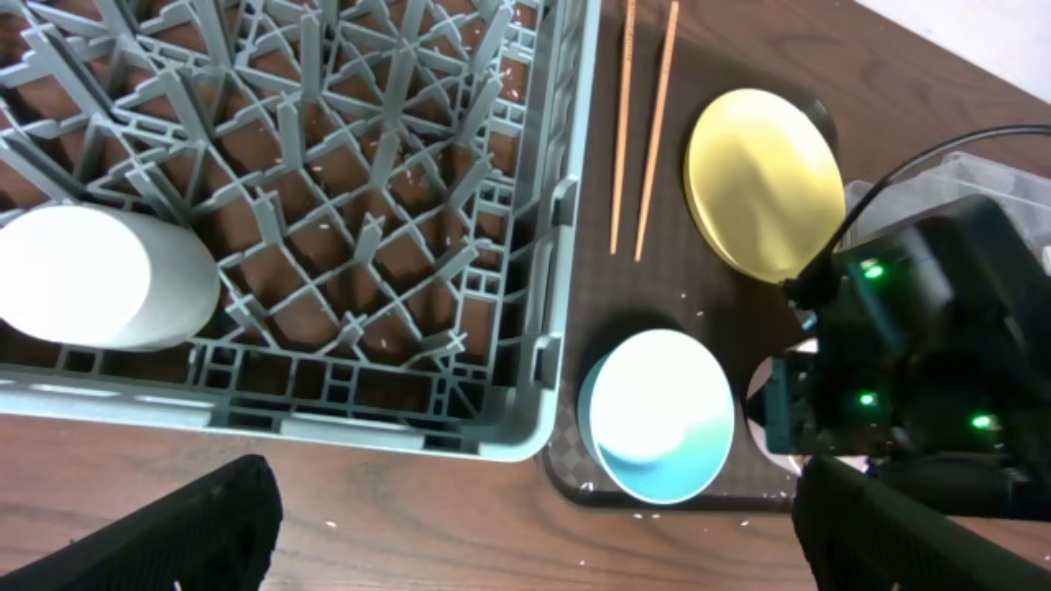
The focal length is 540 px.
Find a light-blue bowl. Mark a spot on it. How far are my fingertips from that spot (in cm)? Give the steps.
Where the fingertips would meet: pixel (524, 485), depth ≈ 9.5 cm
Light-blue bowl: pixel (654, 404), depth ≈ 41.6 cm
Forward = object depth - fingertip depth = 41.6 - 9.5 = 32.1 cm
Right of the fingertips ≈ 9.8 cm
Down from the fingertips ≈ 5.1 cm
Distance = √(forward² + right² + down²) = √(32.1² + 9.8² + 5.1²) = 33.9 cm
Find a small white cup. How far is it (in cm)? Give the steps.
Position in the image: (107, 271)
Edge pixels: (110, 209), (110, 347)
Apparent size = 347 - 209 = 138 px
Physical size ≈ 6.0 cm
Distance from the camera = focal length · physical size / apparent size = 540 · 6.0 / 138 = 23.5 cm
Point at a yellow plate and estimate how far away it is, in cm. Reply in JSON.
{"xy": [761, 173], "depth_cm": 49.9}
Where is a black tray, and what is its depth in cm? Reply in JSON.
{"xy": [633, 296], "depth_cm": 43.2}
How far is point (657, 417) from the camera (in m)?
0.42
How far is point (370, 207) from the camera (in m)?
0.36
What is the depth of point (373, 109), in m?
0.36
